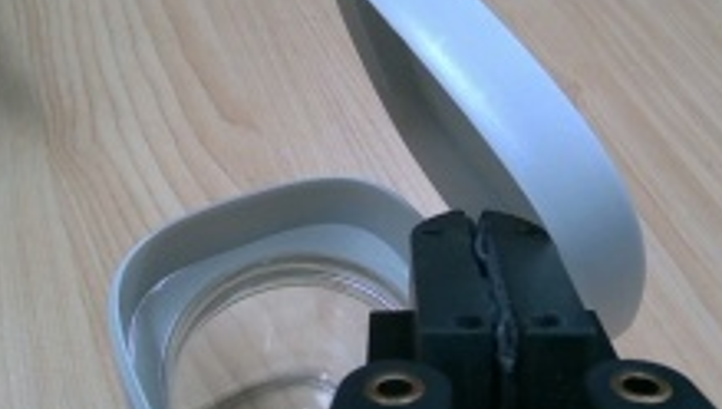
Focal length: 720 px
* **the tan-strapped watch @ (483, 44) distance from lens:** Not visible.
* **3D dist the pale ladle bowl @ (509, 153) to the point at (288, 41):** Not in frame.
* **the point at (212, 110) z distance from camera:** 12.8 in.
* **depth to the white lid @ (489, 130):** 3.7 in.
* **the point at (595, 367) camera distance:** 2.8 in.
